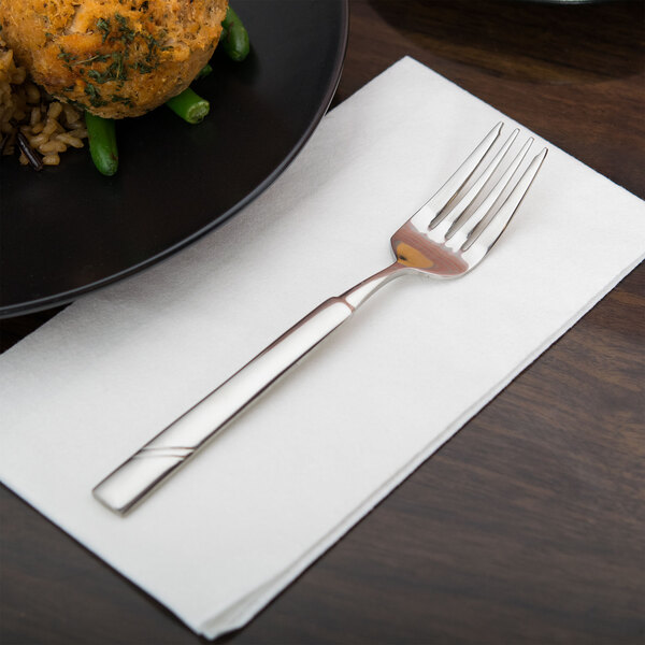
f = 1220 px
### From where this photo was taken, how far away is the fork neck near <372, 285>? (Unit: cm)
37.3 centimeters

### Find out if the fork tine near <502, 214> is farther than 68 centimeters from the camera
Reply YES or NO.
NO

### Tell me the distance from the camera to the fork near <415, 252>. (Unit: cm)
38.3 centimeters

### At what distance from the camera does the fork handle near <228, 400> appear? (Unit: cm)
34.5 centimeters

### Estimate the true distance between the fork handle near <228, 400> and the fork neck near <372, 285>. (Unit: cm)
6.1 centimeters

